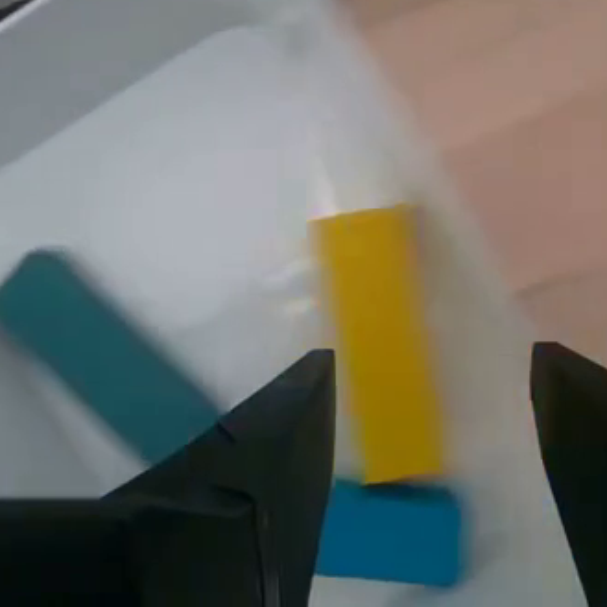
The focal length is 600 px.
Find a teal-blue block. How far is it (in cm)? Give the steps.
Pixel: (56, 314)
Edges: (70, 388), (131, 327)
Size in the image = sqrt((131 - 70)^2 + (388 - 327)^2) = 86 px
Actual size ≈ 2.5 cm
Depth = focal length * actual size / size in the image = 600 * 2.5 / 86 = 17.4 cm
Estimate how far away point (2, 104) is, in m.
0.164
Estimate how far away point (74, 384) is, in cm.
17.3
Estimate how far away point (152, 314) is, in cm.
18.8
